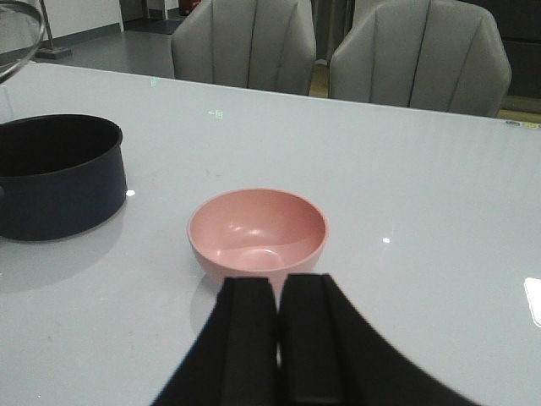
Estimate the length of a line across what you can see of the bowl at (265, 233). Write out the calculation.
Real size ≈ 13.2 cm
Opposite edges: (187, 226), (322, 248)
Size in the image = sqrt((322 - 187)^2 + (248 - 226)^2) = 137 px
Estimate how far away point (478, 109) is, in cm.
112.6
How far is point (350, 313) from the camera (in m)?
0.095
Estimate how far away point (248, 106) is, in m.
0.853
